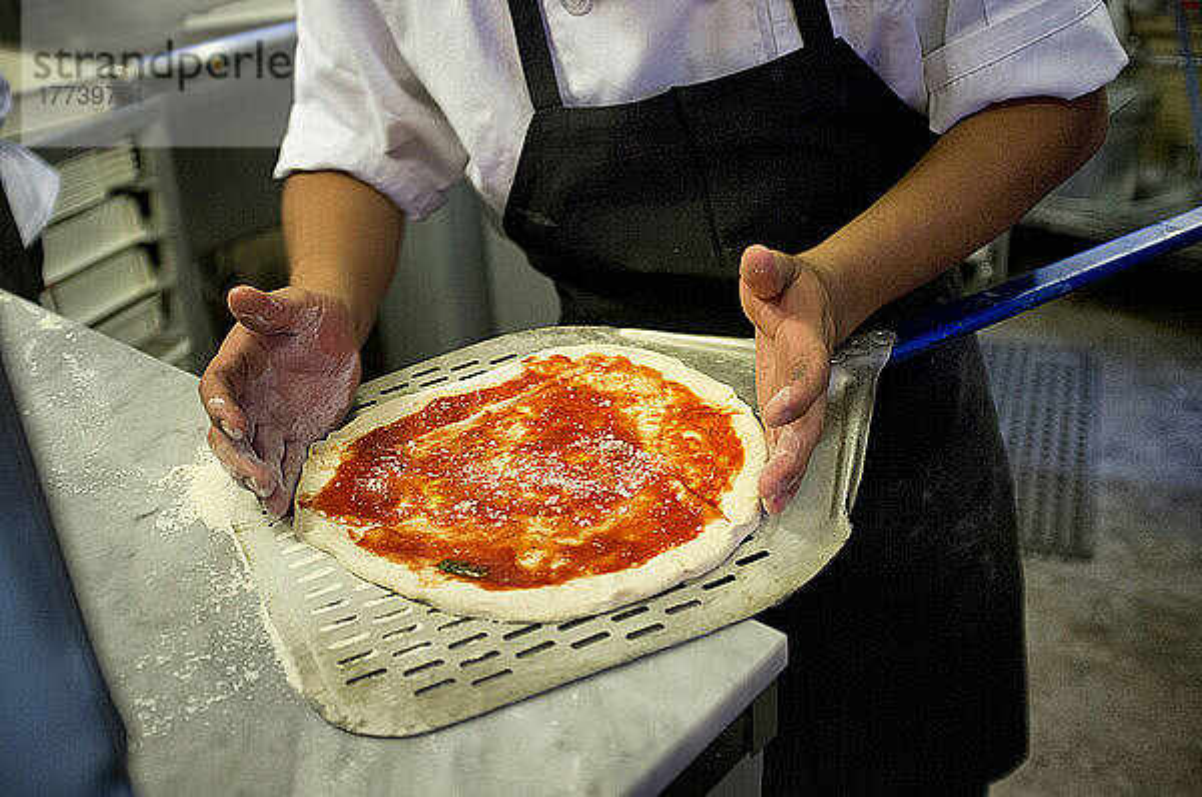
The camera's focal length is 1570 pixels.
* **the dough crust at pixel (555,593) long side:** 289 mm.
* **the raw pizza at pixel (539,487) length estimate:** 328 mm.
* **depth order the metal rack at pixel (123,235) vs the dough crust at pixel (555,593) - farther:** The metal rack.
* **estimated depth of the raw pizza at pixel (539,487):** 1084 mm.
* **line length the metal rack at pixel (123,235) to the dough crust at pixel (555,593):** 1328 mm.
